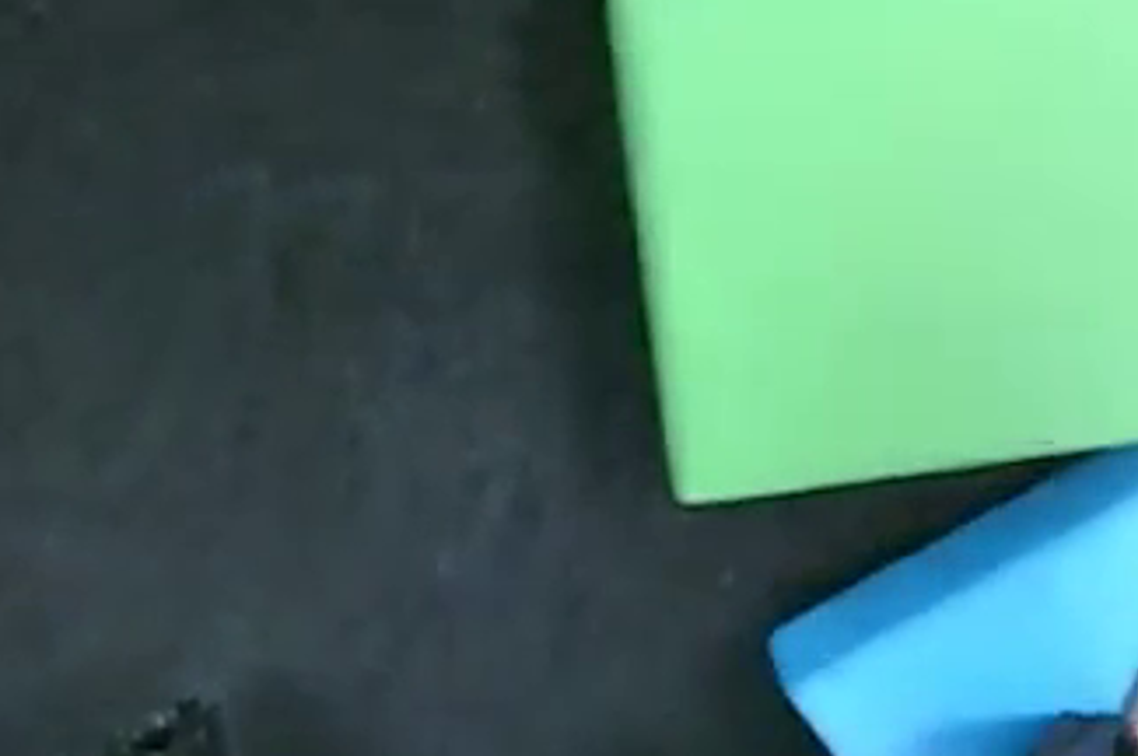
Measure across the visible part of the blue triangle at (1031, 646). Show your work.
Physical size ≈ 2.0 cm
Opposite edges: (883, 569), (1131, 699)
Size in pixels = √((1131 − 883)² + (699 − 569)²) = 280 px
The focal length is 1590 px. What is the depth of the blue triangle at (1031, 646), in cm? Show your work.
Distance from the camera = focal length × physical size / size in pixels = 1590 × 2.0 / 280 = 11.4 cm
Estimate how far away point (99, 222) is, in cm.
11.2
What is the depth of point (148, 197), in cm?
11.1
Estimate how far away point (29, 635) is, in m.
0.131
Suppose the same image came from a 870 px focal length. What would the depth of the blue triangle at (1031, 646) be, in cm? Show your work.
Distance from the camera = focal length × physical size / size in pixels = 870 × 2.0 / 280 = 6.2 cm
